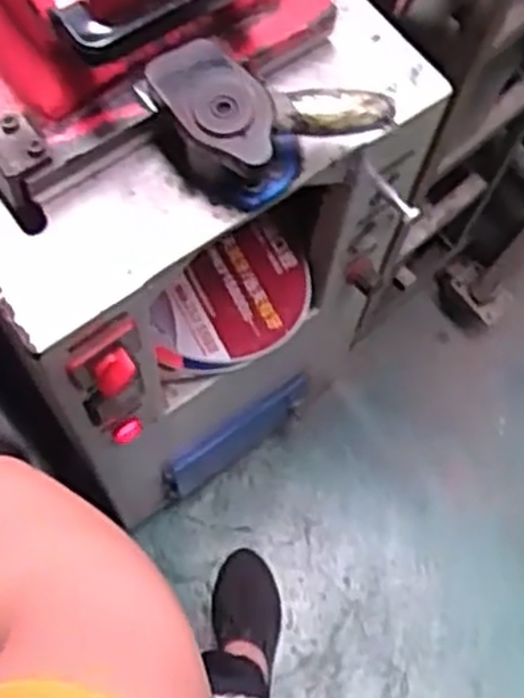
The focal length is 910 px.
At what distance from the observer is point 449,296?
1558 millimetres

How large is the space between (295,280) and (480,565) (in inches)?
27.66

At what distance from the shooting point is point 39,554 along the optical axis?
379 millimetres

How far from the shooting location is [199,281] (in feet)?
3.329

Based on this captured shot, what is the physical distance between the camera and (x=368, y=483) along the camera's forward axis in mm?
1491

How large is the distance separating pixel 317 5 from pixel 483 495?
3.320ft

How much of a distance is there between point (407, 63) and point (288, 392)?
626mm

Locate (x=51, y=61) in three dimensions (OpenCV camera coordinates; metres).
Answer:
(-0.153, -0.208, 0.636)

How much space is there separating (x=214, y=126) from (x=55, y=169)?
0.122 meters

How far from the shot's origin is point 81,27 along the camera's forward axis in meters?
0.577

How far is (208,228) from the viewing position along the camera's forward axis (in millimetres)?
686

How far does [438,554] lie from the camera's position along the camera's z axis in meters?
1.478

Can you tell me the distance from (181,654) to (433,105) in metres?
0.524

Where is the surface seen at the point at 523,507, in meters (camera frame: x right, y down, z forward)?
(0.415, 0.241, 1.504)

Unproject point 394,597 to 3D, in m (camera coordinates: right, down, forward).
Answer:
(0.201, 0.362, 1.456)

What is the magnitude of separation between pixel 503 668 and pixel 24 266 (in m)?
1.056

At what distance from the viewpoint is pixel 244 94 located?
2.089 feet

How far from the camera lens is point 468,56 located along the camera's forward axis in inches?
31.42
